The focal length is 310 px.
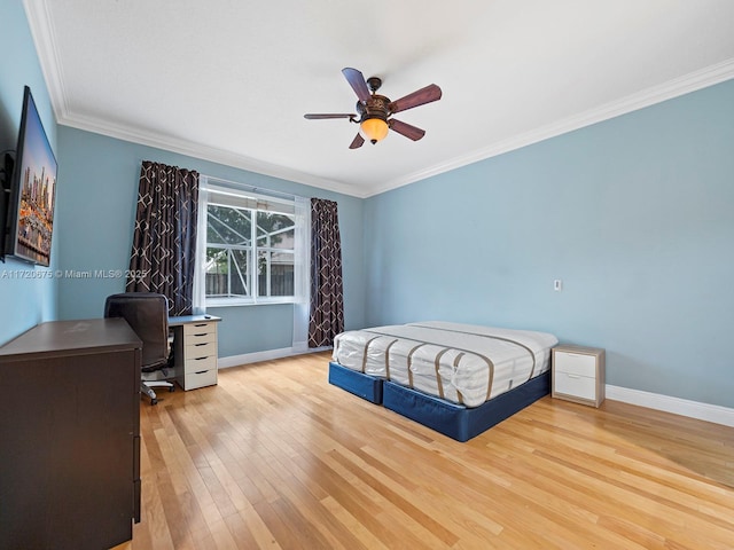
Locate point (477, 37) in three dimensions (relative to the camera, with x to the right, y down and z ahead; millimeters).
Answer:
(720, -1548, 2027)

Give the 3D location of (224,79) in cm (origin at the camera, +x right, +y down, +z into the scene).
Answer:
(-113, -154, 246)

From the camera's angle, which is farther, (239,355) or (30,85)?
(239,355)

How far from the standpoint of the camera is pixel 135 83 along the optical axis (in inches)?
98.9

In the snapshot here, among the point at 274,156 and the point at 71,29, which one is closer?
the point at 71,29

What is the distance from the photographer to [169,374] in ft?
11.0

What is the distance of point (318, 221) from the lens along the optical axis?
4789 mm

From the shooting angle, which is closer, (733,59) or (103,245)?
(733,59)

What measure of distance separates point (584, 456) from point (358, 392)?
1.75m

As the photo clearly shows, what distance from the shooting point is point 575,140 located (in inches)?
123

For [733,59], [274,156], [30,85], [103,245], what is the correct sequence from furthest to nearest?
[274,156] > [103,245] > [733,59] > [30,85]

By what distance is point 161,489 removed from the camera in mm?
1640

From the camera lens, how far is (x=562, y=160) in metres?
3.21

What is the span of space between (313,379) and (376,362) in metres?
1.03

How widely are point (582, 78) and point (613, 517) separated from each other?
2925 millimetres

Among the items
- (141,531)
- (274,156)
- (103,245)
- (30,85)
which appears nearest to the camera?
(141,531)

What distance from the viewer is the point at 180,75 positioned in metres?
2.41

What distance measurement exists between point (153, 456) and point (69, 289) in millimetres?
2100

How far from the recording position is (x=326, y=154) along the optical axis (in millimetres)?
3898

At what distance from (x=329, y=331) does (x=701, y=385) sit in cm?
401

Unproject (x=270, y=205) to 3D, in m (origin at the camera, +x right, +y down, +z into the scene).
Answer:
(-1.37, -0.98, 4.41)

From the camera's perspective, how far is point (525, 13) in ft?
6.06

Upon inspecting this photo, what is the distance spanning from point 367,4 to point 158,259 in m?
3.09
